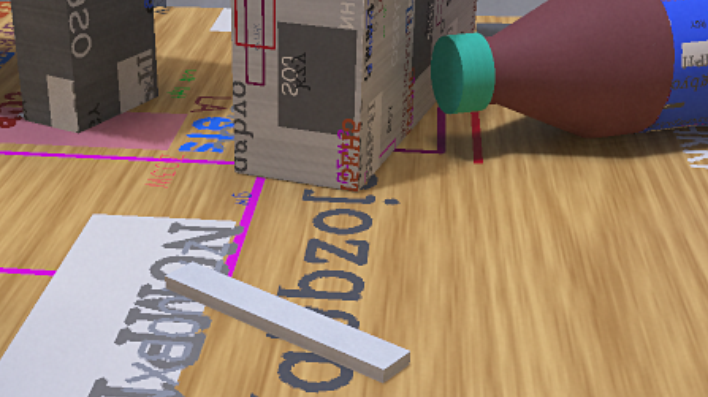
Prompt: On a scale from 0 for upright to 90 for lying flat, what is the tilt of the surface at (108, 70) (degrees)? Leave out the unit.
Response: 0

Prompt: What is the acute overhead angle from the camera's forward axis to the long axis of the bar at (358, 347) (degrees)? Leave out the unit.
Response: 54

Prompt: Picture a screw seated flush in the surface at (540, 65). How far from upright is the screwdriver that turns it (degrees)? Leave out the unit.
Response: 72

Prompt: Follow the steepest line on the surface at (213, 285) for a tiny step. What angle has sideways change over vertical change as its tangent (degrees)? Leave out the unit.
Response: 89

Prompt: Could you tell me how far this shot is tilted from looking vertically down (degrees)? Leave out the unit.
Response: 66

